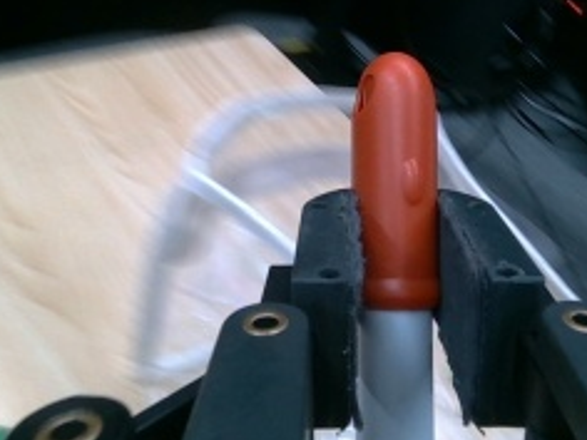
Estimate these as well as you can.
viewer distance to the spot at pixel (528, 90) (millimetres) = 1900
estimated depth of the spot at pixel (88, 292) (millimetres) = 427
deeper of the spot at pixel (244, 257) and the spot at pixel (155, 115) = spot at pixel (155, 115)
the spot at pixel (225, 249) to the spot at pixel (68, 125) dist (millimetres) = 214
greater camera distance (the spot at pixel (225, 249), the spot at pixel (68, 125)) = spot at pixel (68, 125)
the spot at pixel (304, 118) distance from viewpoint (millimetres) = 608
